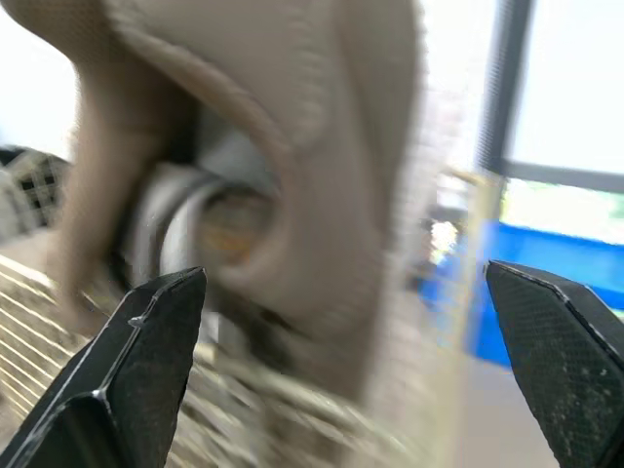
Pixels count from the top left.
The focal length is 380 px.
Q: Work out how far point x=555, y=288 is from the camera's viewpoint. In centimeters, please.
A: 7.5cm
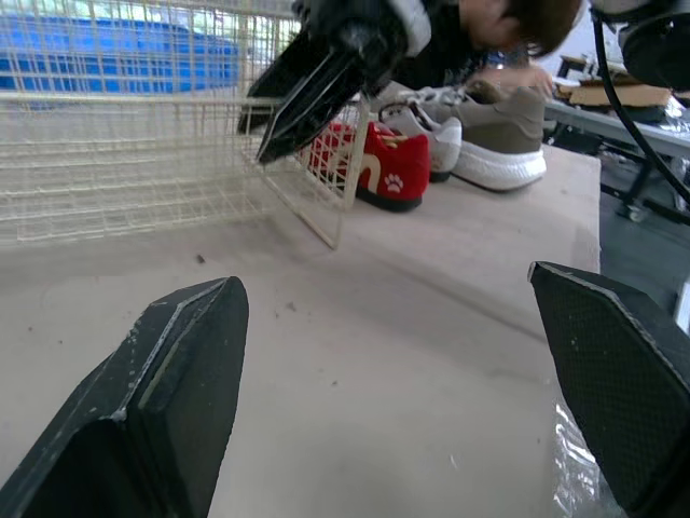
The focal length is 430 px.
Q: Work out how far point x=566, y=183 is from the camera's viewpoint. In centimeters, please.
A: 53.7cm
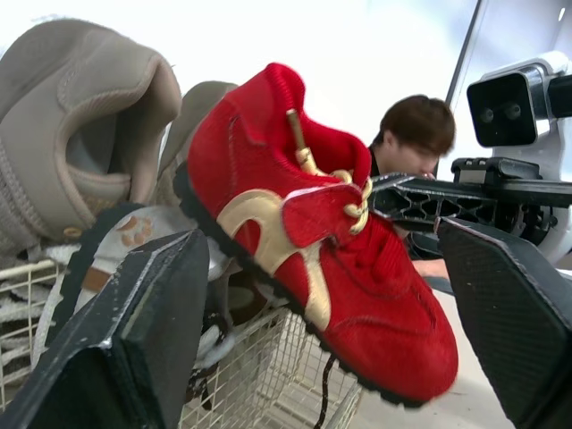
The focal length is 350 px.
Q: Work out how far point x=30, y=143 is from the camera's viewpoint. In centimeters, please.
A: 14.7cm
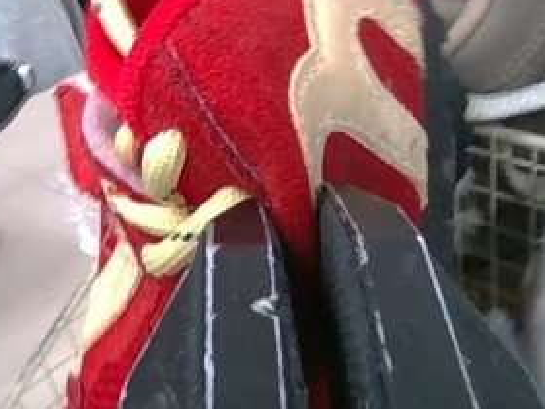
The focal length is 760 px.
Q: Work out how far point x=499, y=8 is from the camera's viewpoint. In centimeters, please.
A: 19.8cm
